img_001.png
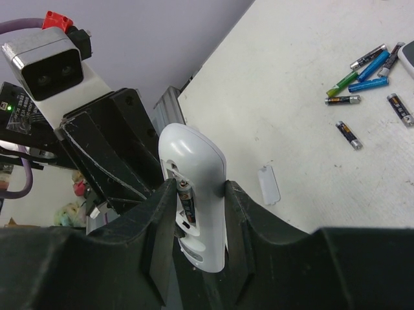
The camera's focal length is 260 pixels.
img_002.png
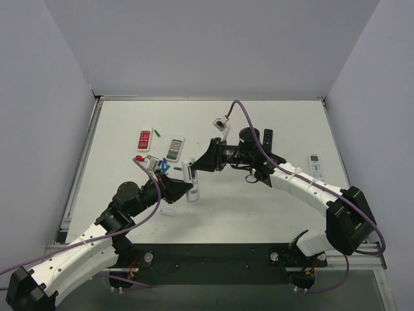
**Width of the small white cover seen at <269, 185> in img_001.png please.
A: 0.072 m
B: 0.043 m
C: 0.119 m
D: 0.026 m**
D

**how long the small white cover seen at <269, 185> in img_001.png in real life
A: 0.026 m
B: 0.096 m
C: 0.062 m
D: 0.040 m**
C

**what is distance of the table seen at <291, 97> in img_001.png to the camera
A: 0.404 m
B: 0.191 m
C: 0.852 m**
A

